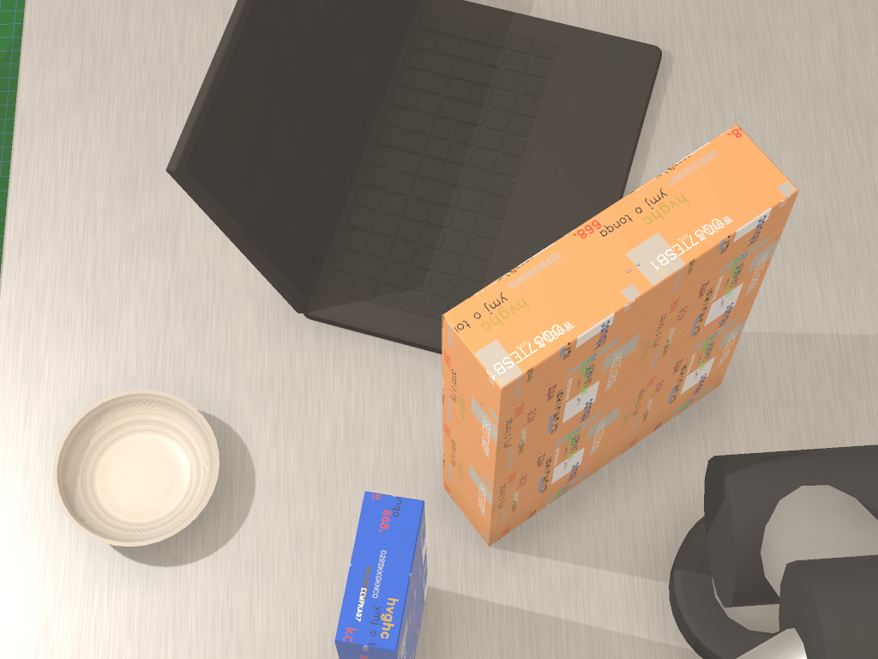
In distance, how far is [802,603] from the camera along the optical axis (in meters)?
0.755

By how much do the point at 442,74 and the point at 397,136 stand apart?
0.068 metres

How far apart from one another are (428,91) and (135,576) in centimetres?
44.2

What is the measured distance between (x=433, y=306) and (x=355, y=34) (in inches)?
8.67

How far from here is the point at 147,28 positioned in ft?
4.250

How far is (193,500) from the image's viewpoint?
1.112 metres

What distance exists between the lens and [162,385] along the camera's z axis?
1161mm

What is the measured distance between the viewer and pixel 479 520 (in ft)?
3.555

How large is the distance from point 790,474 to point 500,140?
42.0 centimetres

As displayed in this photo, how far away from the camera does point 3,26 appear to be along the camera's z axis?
237.1 centimetres

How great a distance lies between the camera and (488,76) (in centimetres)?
125.9

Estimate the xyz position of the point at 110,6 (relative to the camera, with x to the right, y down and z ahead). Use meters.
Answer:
(-0.273, -0.268, 1.305)

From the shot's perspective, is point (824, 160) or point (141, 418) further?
point (824, 160)

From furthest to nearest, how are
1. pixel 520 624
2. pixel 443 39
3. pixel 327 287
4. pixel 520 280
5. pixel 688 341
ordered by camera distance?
pixel 443 39 → pixel 327 287 → pixel 520 624 → pixel 688 341 → pixel 520 280

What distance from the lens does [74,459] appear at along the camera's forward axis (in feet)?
3.676

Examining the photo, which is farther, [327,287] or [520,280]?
[327,287]

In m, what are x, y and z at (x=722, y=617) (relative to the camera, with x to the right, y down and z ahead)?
(0.189, 0.192, 1.051)

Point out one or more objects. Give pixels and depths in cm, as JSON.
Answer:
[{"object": "box", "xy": [605, 332], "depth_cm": 88.4}, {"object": "laptop", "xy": [406, 149], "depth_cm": 123.0}]
